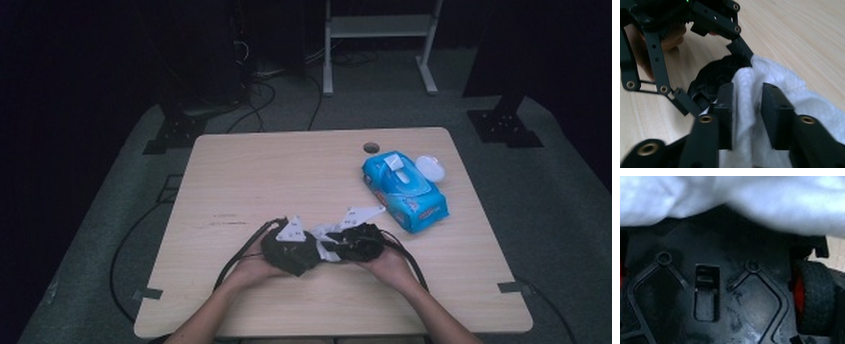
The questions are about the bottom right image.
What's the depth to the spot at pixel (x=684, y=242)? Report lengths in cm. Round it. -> Roughly 8 cm
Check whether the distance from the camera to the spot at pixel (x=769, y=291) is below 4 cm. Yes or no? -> No
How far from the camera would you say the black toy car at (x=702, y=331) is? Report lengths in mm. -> Roughly 74 mm
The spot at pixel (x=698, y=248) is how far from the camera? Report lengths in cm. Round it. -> Roughly 8 cm
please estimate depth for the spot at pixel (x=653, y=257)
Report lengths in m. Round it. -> Roughly 0.08 m
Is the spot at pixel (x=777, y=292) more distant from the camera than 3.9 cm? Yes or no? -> Yes
